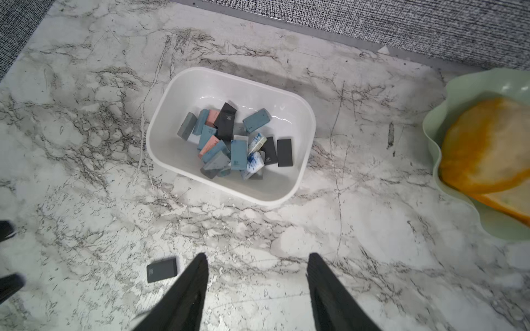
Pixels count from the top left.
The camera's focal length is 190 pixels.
* **the white storage box depth value:** 32.3cm
* **the black eraser camera depth:** 30.2cm
* **est. length of the black eraser:** 5.0cm
* **estimated 3D distance, the black eraser @ (x=161, y=269) to the white storage box @ (x=229, y=85):** 30.7cm
